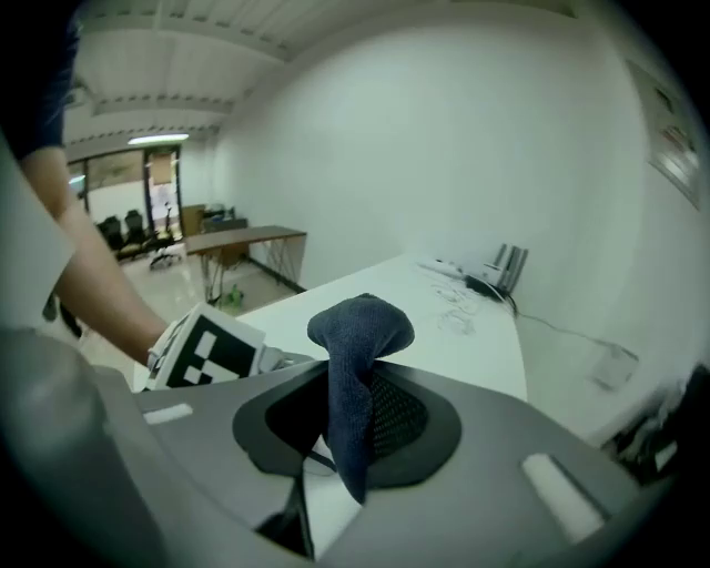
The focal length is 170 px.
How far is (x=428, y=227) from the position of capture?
0.929 meters

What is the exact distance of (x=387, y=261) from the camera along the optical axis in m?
0.866

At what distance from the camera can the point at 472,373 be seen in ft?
0.907

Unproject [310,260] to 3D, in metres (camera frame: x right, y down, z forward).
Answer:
(-0.418, -0.188, 1.627)

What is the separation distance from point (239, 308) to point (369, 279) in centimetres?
157.7

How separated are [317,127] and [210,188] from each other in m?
3.633

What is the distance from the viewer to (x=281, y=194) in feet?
5.259

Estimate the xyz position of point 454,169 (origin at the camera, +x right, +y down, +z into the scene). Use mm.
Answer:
(557, -601, 739)

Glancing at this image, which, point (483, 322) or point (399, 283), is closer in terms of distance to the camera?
point (483, 322)

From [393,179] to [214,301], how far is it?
2.016 meters

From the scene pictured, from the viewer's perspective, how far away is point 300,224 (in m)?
1.564

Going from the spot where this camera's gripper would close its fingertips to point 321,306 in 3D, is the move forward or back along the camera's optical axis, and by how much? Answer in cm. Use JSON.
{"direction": "forward", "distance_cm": 34.3}

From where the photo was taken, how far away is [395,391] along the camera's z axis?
0.236ft

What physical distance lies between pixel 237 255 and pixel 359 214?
232.3 cm

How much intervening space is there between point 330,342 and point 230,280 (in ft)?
8.324

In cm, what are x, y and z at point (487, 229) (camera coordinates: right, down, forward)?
(72.2, -26.8, 73.6)

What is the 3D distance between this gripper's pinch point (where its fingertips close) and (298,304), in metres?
0.369

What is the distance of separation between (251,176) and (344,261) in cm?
183.9

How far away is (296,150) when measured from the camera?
4.300 ft

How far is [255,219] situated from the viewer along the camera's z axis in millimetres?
2032

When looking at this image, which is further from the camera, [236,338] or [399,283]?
[399,283]

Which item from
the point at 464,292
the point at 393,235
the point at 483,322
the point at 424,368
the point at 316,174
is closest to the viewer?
the point at 424,368

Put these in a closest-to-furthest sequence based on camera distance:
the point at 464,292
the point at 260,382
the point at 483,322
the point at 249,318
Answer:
the point at 260,382
the point at 249,318
the point at 483,322
the point at 464,292

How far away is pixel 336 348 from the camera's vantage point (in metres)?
0.089

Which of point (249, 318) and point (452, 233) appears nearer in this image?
point (249, 318)

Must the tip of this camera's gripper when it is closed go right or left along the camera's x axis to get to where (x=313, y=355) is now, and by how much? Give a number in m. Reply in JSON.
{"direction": "left", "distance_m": 0.067}

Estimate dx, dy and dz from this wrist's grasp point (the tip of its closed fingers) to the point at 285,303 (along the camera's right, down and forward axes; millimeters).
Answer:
(-177, 14, 338)
